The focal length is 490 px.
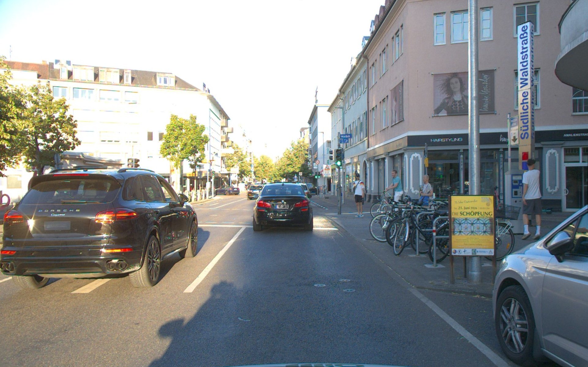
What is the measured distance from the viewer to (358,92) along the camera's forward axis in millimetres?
43963

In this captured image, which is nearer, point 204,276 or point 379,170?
point 204,276

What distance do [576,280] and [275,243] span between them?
9.23 meters

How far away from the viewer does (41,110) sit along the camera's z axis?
1276 inches

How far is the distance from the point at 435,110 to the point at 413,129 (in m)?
1.48

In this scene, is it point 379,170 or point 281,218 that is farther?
point 379,170

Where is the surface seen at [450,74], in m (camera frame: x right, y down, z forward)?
(7.83, -5.23, 25.47)

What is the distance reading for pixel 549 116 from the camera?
24.0 m

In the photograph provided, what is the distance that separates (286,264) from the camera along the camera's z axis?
9.25m

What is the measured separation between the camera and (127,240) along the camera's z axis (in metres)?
6.57

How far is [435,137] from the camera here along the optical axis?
25644 mm

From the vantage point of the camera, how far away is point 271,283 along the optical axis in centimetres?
746

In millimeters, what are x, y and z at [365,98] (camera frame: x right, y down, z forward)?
(5385, -6335, 39839)

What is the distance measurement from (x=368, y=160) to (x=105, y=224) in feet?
108

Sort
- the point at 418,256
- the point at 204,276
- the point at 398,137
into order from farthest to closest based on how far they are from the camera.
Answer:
the point at 398,137 → the point at 418,256 → the point at 204,276

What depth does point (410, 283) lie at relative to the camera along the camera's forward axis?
757cm

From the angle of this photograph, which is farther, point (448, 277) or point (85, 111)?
point (85, 111)

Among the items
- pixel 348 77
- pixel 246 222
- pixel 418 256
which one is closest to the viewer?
pixel 418 256

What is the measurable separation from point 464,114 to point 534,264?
888 inches

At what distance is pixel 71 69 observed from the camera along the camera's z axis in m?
79.8

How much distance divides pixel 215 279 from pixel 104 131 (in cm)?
7606

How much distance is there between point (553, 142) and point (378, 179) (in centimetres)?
1395

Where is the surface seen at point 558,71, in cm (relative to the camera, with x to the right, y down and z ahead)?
(553, -222, 1055)
